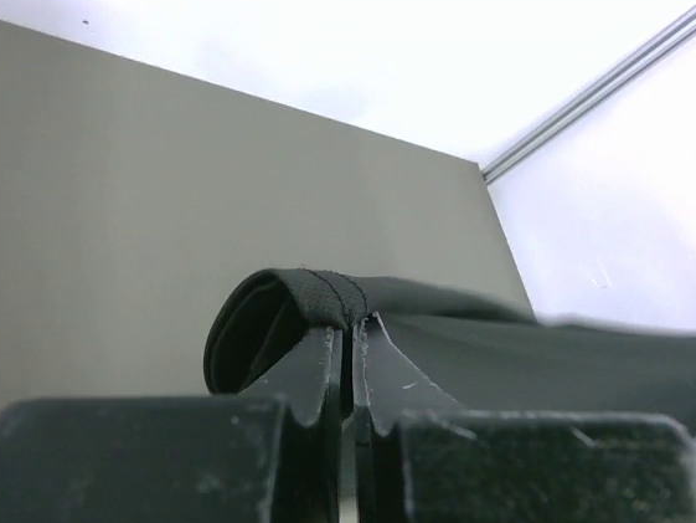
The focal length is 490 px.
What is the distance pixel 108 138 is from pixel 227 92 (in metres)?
0.221

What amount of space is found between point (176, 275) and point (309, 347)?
50.6cm

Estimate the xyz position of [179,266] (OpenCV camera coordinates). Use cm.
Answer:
(-20.2, 0.6, 57.9)

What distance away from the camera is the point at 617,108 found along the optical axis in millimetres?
915

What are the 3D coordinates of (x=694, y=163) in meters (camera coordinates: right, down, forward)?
(0.580, -0.164, 0.803)

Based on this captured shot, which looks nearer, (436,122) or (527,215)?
(436,122)

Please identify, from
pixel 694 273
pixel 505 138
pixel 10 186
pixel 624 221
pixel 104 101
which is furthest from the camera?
pixel 505 138

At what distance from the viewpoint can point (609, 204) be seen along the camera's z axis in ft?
2.998

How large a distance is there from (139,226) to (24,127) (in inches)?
6.72

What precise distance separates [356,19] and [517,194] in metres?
0.569

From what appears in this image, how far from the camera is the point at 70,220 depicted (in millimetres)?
530

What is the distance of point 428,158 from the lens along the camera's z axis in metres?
0.996

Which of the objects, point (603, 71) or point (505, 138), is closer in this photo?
point (603, 71)

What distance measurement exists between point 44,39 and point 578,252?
95.7cm

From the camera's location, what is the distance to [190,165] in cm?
65.3

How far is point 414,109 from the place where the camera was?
0.907 meters

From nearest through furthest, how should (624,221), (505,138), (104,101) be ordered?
(104,101) → (624,221) → (505,138)

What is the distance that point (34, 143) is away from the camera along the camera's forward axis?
0.546 metres

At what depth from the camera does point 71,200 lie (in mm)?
541

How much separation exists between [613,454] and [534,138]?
1114 mm

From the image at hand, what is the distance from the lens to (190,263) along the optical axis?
58.8 cm

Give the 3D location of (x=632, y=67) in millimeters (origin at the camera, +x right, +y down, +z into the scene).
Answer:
(524, -357, 879)
